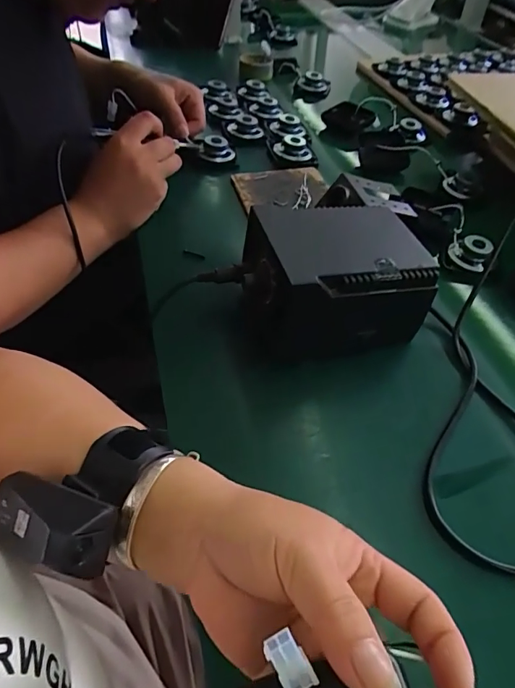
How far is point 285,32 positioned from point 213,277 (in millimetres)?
834

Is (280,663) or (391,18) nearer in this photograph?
(280,663)

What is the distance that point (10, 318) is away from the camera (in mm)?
441

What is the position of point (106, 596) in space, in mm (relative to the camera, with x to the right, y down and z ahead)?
(-141, 236, 428)

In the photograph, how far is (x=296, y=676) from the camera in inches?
6.36

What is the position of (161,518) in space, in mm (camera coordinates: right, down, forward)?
(-47, 86, 225)

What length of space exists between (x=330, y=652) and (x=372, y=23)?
1.418 metres

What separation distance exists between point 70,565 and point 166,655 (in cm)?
28.2

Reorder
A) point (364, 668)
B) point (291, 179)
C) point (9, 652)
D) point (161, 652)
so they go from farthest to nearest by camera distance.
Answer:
1. point (291, 179)
2. point (161, 652)
3. point (9, 652)
4. point (364, 668)

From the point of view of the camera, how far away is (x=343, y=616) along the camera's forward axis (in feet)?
0.553

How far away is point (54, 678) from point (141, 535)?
6.7 centimetres

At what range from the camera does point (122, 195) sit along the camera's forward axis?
522 millimetres

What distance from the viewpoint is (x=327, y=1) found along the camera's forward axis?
130.9cm

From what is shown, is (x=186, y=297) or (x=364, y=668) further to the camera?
(x=186, y=297)

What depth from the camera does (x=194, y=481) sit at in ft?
0.776

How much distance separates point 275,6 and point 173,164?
1096 millimetres

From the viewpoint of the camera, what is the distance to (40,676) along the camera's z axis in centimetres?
19.3

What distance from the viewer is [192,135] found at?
667mm

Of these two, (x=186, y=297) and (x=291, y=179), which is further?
(x=291, y=179)

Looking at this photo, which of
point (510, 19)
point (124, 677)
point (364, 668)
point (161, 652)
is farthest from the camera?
point (510, 19)

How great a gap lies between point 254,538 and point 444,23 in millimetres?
1544

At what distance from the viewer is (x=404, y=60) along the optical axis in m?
0.871

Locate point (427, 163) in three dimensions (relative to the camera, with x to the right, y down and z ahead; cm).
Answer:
(28.9, -30.6, 77.6)
